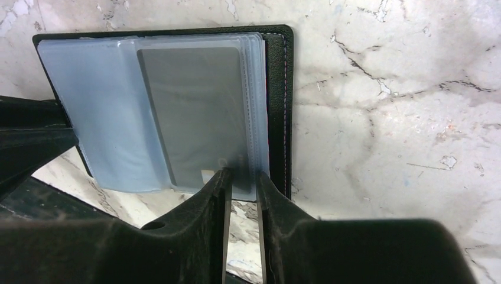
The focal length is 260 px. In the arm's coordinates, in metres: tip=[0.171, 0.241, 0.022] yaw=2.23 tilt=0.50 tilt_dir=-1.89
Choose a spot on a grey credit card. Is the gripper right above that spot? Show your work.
Grey credit card: at (192, 76)
Where the gripper would land: (243, 175)
Error right in the image ≈ -0.024 m
Error up in the image ≈ 0.057 m
Image right, in the arm's axes = (cos(yaw), sin(yaw)) = (cos(2.23), sin(2.23)) = (-0.612, 0.790)
Image up, in the arm's axes = (-sin(yaw), cos(yaw)) = (-0.790, -0.612)
Move = error right × image right + error up × image up = -0.024 × (-0.612, 0.790) + 0.057 × (-0.790, -0.612) = (-0.030, -0.054) m
New position = tip + move = (0.171, 0.241) + (-0.030, -0.054) = (0.141, 0.187) m
Length of the move = √((-0.030)² + (-0.054)²) = 0.062 m
Lined up (within 0.02 m)? 0.062 ≥ 0.02, so no
